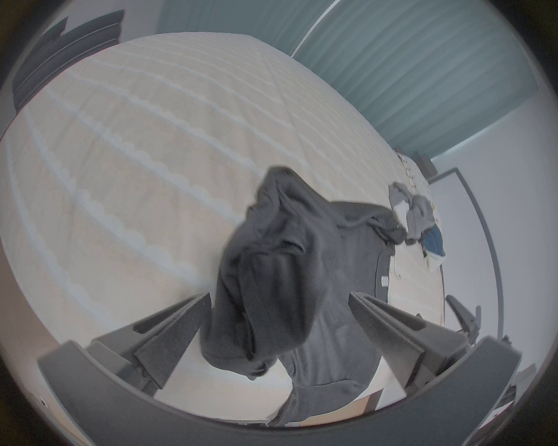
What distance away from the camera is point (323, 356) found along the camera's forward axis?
0.147m

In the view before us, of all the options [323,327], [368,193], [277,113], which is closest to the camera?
[323,327]

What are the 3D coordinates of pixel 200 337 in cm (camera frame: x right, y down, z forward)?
(-6.7, 10.0, 10.1)

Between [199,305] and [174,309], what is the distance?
0.058 feet

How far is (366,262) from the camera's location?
24.9cm

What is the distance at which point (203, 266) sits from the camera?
0.128 meters

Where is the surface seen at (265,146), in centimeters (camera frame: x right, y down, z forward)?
(-2.0, -11.9, 22.1)

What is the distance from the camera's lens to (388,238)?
300mm

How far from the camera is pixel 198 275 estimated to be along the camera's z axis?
12.3 cm

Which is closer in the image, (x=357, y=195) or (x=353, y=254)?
(x=353, y=254)

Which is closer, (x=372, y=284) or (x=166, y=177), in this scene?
(x=166, y=177)

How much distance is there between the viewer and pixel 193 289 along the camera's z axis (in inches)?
4.59

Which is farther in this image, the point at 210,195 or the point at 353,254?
the point at 353,254

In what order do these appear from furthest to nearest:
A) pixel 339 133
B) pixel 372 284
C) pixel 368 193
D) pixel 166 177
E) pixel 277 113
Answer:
pixel 339 133 > pixel 368 193 > pixel 277 113 > pixel 372 284 > pixel 166 177

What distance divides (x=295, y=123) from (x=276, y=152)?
0.427 feet

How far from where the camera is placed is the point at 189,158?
15.4 centimetres

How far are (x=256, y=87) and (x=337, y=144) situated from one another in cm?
25.5

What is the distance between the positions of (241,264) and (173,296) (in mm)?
68

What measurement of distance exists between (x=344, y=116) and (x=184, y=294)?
0.774m

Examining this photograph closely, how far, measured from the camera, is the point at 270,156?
0.218 metres

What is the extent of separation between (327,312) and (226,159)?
0.235 meters

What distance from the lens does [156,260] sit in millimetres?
109

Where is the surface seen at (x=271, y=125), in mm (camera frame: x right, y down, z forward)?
(-12, -181, 250)
